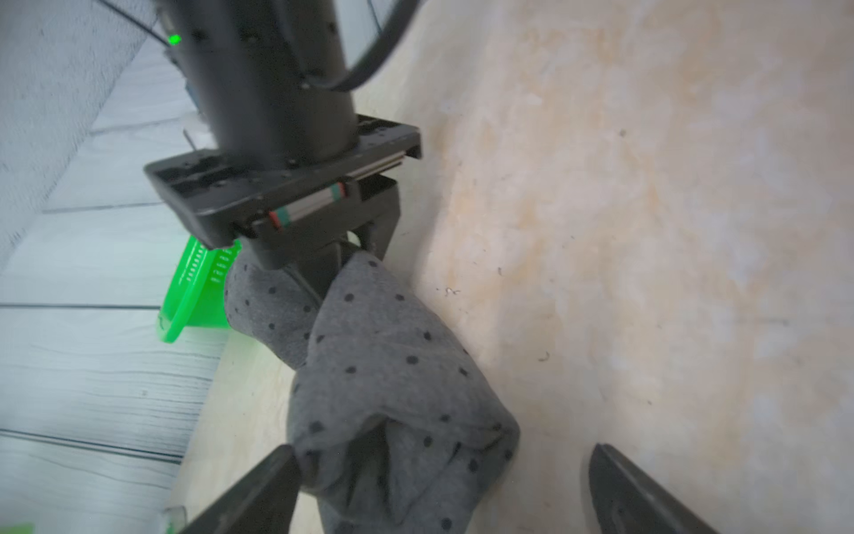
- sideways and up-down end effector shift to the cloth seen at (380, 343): 0.020m left and 0.017m up
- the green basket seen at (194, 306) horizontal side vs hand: left
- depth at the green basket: 0.285m
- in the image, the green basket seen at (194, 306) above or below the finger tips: above
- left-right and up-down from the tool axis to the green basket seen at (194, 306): 0.229m left and 0.064m down
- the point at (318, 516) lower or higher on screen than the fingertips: lower
